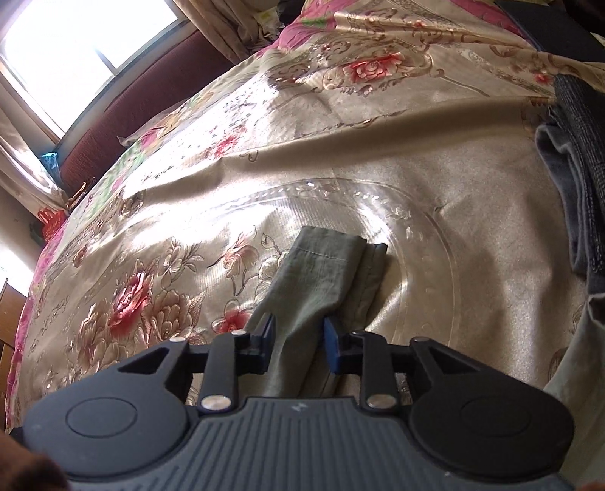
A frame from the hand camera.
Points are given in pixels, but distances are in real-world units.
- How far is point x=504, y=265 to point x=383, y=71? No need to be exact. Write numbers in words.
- thirty-two centimetres
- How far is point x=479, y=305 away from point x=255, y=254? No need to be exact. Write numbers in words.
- seventeen centimetres
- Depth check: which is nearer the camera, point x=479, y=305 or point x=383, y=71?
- point x=479, y=305
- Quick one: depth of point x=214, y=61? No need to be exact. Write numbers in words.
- one hundred forty-nine centimetres
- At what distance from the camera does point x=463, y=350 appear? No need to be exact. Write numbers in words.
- twelve centimetres
